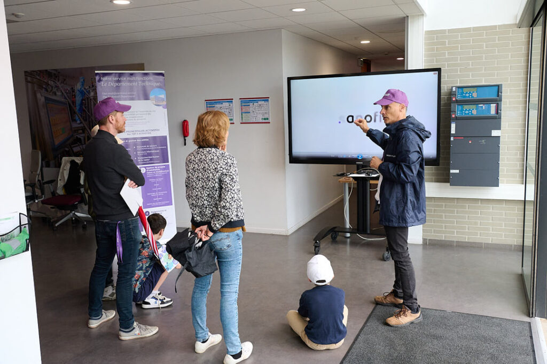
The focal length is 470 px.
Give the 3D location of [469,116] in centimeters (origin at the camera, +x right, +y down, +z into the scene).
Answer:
(198, -66, 471)

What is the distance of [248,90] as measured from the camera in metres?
5.78

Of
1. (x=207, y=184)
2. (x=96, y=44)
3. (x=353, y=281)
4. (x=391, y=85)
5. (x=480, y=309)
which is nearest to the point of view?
(x=207, y=184)

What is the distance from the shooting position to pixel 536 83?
11.2ft

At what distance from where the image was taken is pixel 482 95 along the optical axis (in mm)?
4660

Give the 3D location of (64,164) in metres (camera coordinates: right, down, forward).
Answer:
(-3.00, -0.25, 6.71)

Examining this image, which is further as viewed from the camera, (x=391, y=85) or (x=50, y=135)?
(x=50, y=135)

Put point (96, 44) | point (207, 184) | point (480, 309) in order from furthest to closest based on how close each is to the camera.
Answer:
1. point (96, 44)
2. point (480, 309)
3. point (207, 184)

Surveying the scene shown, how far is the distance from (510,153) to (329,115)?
193cm

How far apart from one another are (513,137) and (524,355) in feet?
8.66

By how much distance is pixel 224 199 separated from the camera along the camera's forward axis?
2.56 meters

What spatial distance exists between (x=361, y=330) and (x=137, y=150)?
119 inches

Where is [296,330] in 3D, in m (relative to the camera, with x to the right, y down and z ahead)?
(0.15, 0.98, 3.08)

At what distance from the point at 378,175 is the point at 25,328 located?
3.72 m

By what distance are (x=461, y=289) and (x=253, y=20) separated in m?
3.34

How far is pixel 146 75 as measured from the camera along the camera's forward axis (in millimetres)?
4973

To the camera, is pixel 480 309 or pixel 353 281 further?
pixel 353 281

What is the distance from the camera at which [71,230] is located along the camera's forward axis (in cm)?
640

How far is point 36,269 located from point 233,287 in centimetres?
306

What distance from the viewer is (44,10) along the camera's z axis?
4.17m

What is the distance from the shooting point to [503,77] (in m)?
4.77

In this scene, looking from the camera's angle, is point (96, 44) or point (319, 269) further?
point (96, 44)

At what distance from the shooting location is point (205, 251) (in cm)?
265
